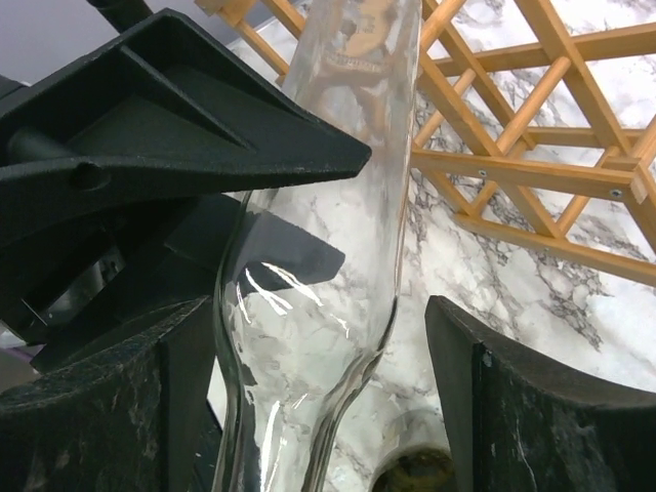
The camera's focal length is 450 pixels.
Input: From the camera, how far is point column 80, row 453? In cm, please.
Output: approximately 7.1 cm
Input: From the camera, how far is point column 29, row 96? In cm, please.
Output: approximately 11.7 cm
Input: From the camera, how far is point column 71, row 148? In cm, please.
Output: approximately 12.9 cm
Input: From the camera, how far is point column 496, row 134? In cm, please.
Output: approximately 50.3 cm
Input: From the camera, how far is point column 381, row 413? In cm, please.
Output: approximately 45.6 cm
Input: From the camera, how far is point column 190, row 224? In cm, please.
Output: approximately 19.2 cm
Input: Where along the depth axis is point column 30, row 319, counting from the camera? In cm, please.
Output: approximately 16.0 cm
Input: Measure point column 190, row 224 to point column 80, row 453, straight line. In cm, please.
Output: approximately 12.9 cm
